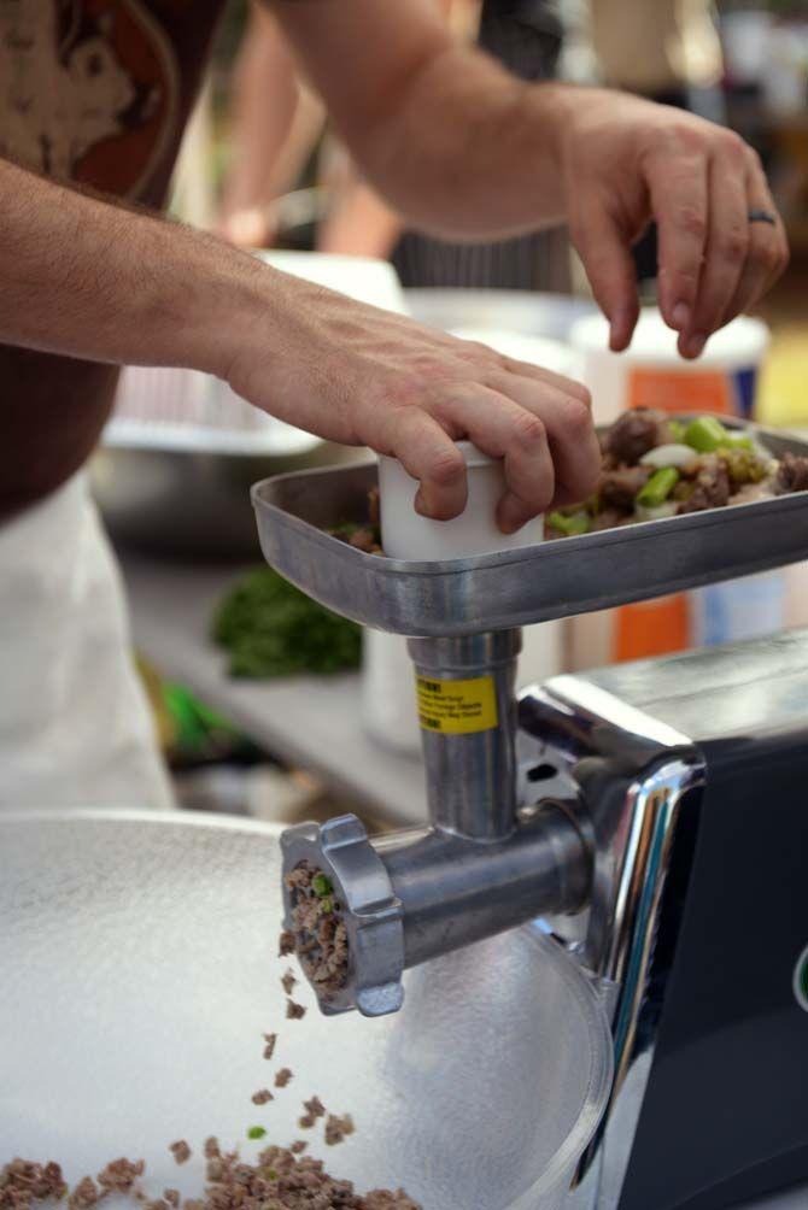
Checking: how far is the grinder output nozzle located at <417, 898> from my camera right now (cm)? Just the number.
90.2

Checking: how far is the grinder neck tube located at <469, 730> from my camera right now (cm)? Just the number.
92.3

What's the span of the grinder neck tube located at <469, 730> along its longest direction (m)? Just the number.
0.084

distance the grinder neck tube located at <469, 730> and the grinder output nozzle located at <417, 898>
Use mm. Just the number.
73

